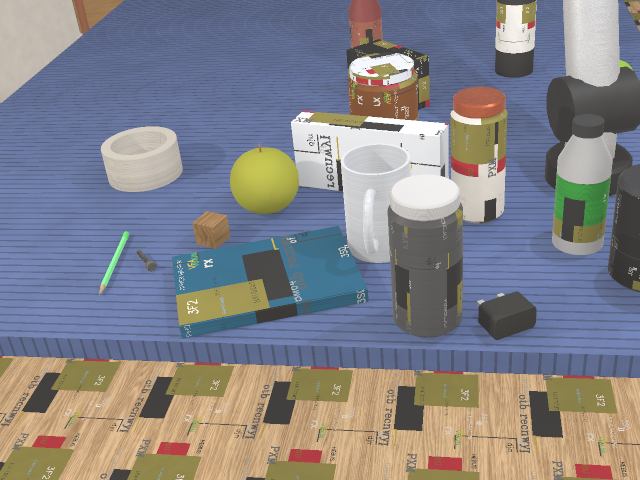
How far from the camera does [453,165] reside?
919 mm

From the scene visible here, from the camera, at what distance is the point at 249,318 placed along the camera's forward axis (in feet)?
2.667

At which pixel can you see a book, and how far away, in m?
(265, 281), 0.852 m

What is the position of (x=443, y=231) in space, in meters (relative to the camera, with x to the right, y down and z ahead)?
(0.107, -0.007, 0.710)

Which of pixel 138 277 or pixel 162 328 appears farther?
pixel 138 277

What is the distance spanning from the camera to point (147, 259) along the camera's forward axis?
3.028ft

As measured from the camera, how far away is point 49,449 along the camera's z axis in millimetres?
1971

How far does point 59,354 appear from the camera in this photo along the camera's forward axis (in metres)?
0.843

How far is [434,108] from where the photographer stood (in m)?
1.226

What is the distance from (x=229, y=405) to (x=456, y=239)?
56.16 inches

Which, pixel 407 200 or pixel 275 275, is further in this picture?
pixel 275 275

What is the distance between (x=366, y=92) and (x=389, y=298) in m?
0.303

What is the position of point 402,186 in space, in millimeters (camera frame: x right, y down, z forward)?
(73, -48, 732)

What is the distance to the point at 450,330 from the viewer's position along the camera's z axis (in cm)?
77.1

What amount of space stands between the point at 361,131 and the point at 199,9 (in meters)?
0.944

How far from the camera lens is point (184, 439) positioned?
77.15 inches

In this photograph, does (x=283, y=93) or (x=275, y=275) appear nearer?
(x=275, y=275)

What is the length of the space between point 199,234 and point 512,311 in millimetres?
375
